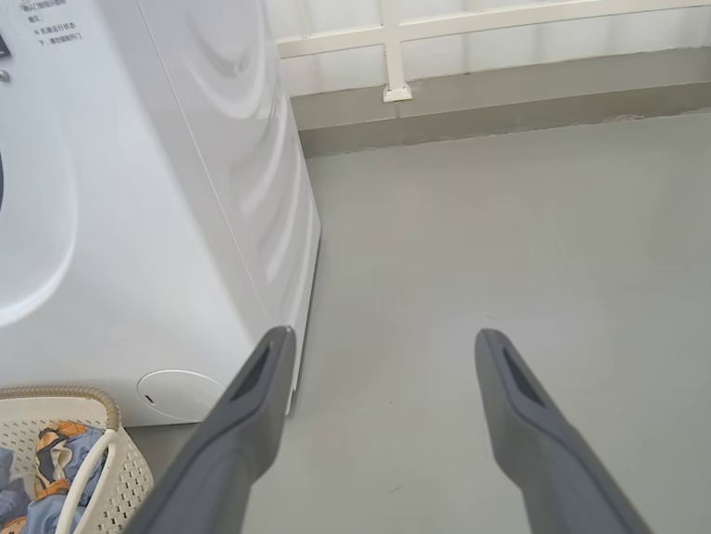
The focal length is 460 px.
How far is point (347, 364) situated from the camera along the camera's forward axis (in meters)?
0.618

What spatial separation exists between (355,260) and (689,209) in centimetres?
56.3

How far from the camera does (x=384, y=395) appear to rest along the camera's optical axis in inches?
22.41

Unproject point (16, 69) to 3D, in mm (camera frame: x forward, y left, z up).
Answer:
(310, 229, 133)

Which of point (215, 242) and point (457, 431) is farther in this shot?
point (457, 431)

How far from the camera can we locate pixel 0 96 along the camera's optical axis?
12.77 inches

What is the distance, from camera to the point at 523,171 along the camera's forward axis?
0.914 m

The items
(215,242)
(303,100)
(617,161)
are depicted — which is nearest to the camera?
(215,242)

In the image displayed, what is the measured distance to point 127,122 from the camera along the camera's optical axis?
1.041ft

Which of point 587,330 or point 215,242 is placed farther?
point 587,330

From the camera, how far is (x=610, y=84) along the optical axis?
3.287ft

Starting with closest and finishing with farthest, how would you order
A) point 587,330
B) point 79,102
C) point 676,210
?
point 79,102 → point 587,330 → point 676,210

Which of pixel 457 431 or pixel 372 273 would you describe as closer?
pixel 457 431

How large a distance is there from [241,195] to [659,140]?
0.890 m

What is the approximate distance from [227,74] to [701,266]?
2.212 ft

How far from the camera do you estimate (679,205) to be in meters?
0.747

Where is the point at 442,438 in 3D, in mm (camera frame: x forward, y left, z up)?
(514, -97, -192)

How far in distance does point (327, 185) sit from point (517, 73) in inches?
23.16

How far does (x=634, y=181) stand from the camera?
2.712 ft

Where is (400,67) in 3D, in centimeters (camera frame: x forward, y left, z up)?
(107.7, -10.7, 46.9)

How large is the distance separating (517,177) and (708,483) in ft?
2.013

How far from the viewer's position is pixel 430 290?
0.700m

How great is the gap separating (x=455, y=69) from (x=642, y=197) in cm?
63.6
